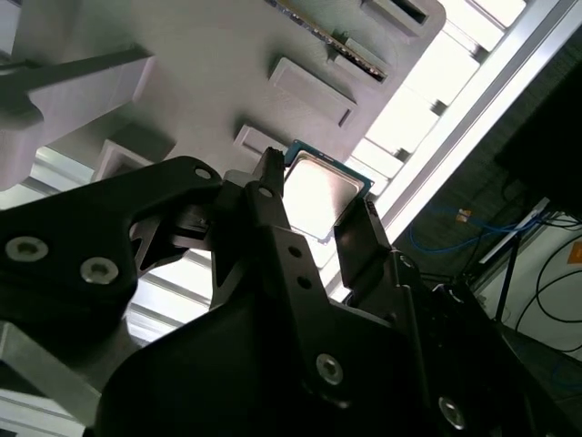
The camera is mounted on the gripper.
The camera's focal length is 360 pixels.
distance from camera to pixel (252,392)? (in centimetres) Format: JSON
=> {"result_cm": 6.2}
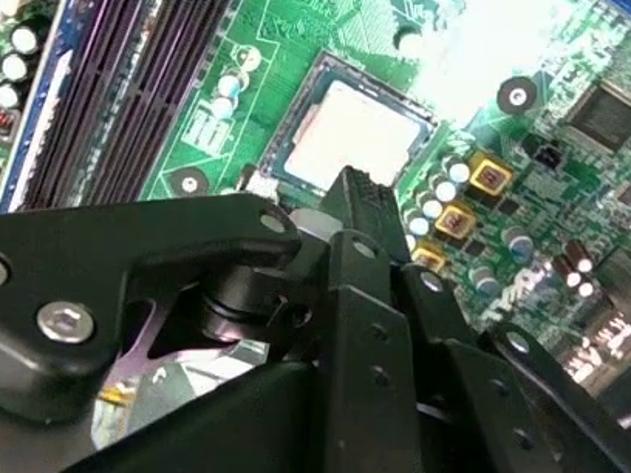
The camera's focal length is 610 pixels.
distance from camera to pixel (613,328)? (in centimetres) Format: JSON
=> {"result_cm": 22.8}
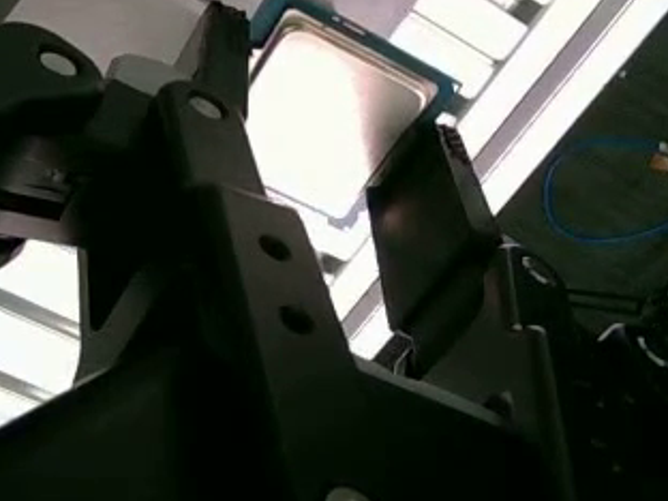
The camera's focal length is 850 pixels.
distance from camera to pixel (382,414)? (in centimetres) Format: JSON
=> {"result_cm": 8.1}
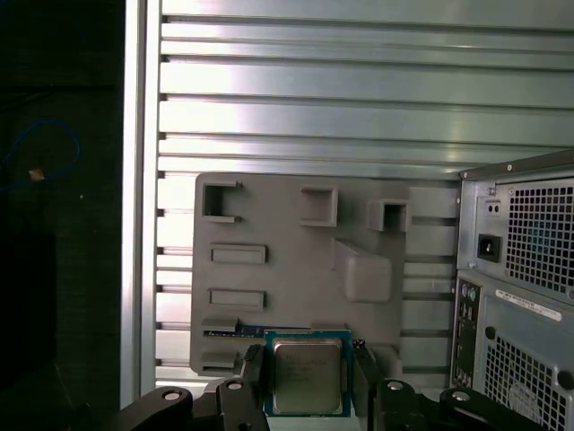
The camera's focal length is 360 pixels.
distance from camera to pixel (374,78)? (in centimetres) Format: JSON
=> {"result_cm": 36.4}
